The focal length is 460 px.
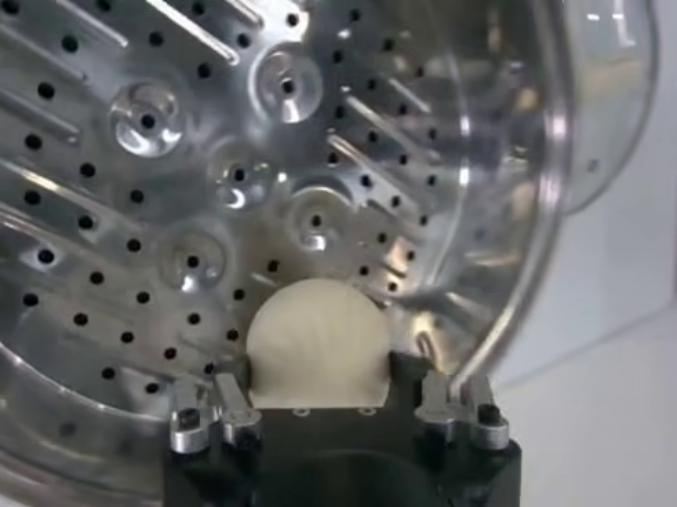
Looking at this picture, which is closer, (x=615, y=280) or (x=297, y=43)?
(x=297, y=43)

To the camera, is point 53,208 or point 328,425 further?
point 53,208

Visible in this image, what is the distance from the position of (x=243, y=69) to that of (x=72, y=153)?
0.302ft

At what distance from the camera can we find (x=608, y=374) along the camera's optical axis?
0.561 meters

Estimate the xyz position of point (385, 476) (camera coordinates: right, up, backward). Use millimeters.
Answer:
(13, -64, -130)

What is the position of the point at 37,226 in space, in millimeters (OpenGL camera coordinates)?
(-141, 13, -202)

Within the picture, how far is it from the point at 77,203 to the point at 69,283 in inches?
1.56

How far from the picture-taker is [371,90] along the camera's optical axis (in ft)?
0.852

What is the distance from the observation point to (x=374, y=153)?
26.8cm

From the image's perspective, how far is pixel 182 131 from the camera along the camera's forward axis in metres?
0.222

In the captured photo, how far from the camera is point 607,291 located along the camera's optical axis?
0.602 m

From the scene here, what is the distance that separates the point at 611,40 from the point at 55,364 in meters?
0.605

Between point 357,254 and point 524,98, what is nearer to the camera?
point 524,98

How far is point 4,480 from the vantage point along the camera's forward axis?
0.497 ft

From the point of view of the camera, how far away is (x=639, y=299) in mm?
633

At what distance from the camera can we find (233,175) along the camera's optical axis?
0.780 feet

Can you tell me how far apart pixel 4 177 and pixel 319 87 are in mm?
159
